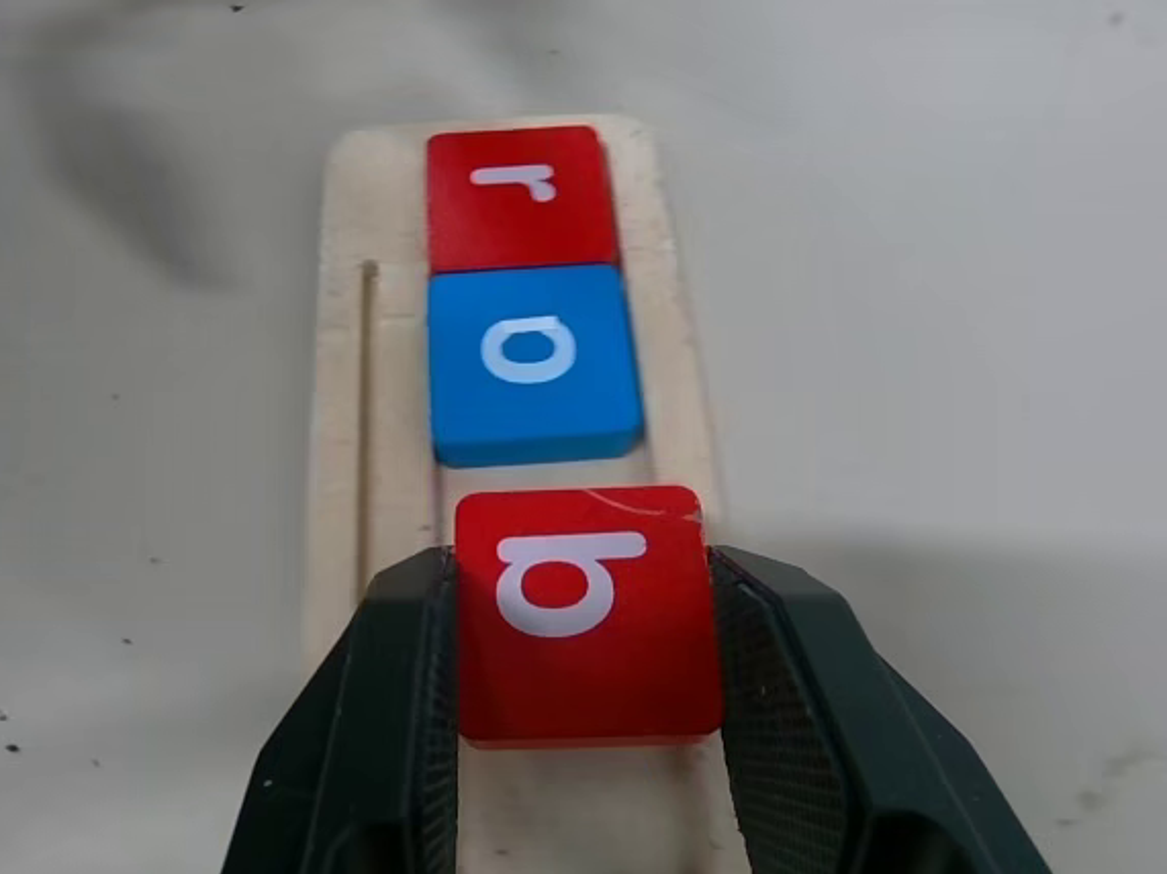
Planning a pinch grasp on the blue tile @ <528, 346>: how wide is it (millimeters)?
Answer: 31 mm or so.
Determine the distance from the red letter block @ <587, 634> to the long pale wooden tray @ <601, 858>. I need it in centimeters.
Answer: ~3.1 cm
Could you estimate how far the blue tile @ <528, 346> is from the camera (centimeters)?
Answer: 12.3 cm or so.
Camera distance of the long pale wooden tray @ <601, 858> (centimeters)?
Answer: About 10.0 cm.
